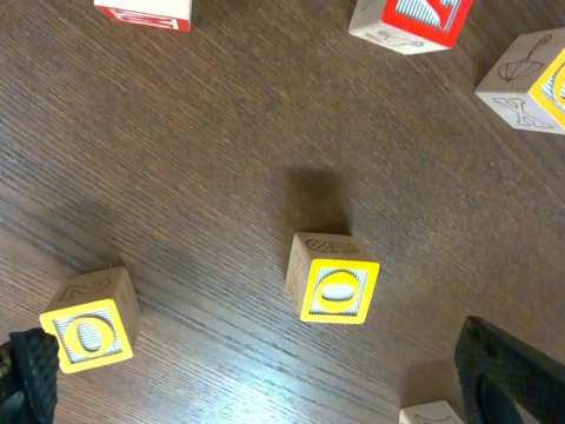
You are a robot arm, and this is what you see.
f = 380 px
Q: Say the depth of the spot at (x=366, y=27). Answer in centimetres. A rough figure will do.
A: The spot at (x=366, y=27) sits about 15cm away.
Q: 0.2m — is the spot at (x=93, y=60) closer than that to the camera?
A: yes
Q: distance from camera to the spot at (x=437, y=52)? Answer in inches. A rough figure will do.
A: 7in.
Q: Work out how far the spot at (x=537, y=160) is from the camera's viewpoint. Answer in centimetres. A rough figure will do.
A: Roughly 20cm.
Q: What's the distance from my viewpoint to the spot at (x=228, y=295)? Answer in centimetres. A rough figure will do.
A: Its depth is about 19cm.
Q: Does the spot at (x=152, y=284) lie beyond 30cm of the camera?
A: no
